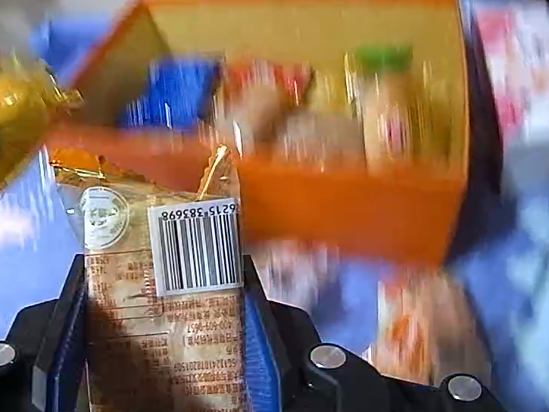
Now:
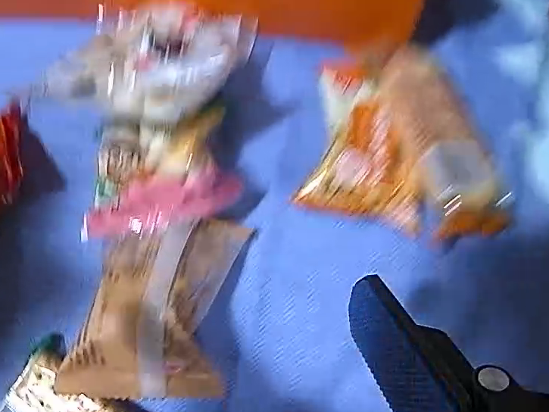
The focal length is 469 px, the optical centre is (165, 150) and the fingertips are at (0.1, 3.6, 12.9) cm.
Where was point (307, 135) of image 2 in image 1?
[365, 329]
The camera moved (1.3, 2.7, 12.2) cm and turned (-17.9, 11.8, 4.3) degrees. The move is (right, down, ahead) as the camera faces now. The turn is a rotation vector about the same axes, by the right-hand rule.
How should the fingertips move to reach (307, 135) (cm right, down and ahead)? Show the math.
Match in image 1: (365, 329)
Lens distortion: too large to triangulate
Depth by eye ≈ 21.6 cm
Right of the camera ≈ 6.8 cm
Down from the camera ≈ -0.7 cm
From the fingertips = (right, down, depth) − fingertips = (6.8, -0.7, 21.6) − (0.1, 3.6, 12.9) = (6.7, -4.3, 8.7) cm
Between the fingers? no
